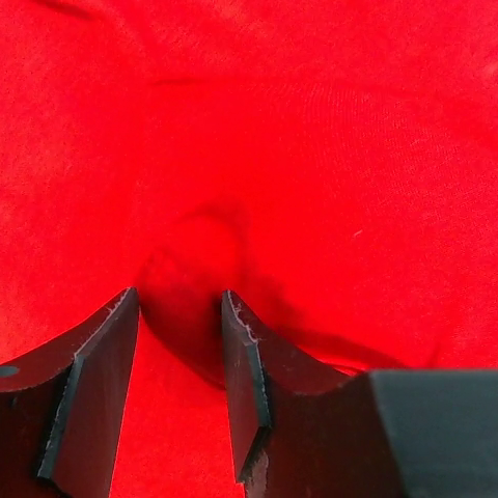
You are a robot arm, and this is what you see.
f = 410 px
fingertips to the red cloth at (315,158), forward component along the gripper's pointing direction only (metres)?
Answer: 0.041 metres
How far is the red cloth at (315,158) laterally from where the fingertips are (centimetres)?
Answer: right 5.0 centimetres
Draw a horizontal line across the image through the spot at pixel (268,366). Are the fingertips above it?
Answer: yes
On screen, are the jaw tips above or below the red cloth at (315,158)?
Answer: below
